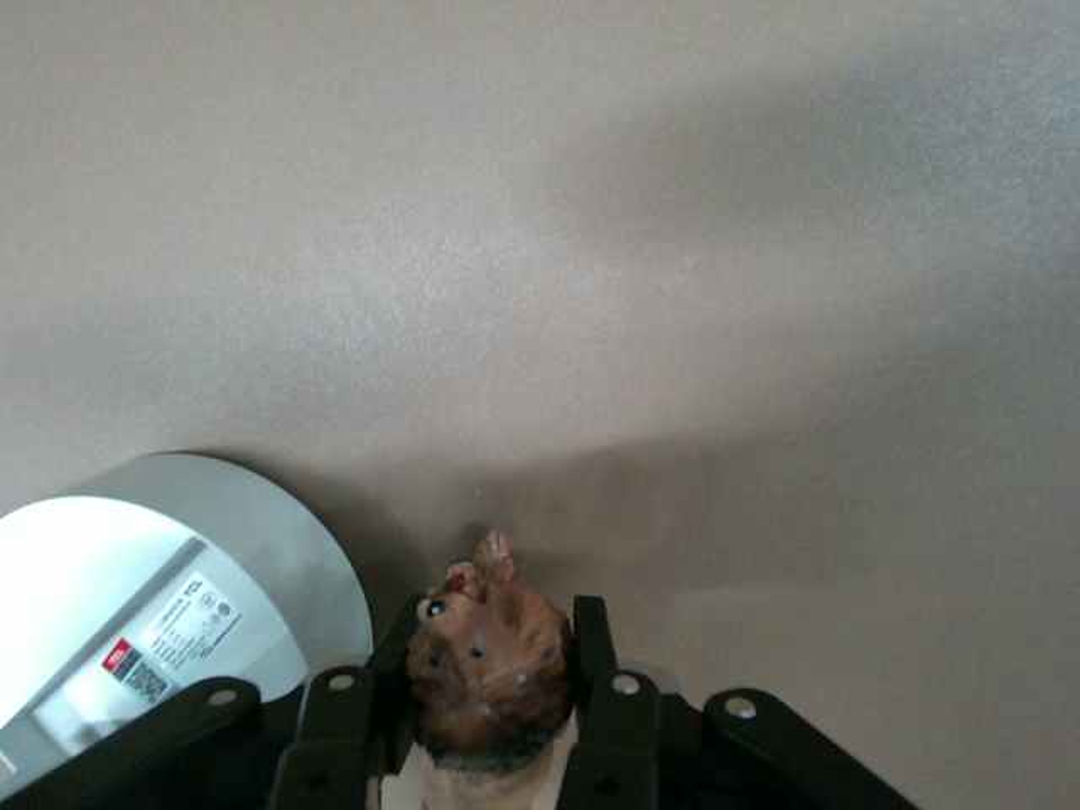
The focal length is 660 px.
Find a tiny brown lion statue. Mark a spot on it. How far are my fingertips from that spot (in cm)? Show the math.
Where the fingertips would meet: at (504, 659), depth ≈ 16.4 cm
Tiny brown lion statue: at (490, 650), depth ≈ 12.2 cm
Forward = object depth − fingertip depth = 12.2 − 16.4 = -4.2 cm
Right of the fingertips ≈ 0.0 cm
Down from the fingertips ≈ -1.8 cm
Straight-line distance = √(forward² + right² + down²) = √((-4.2)² + 0.0² + (-1.8)²) = 4.6 cm
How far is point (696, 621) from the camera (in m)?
0.20
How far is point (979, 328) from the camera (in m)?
0.16
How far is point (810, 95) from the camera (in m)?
0.15
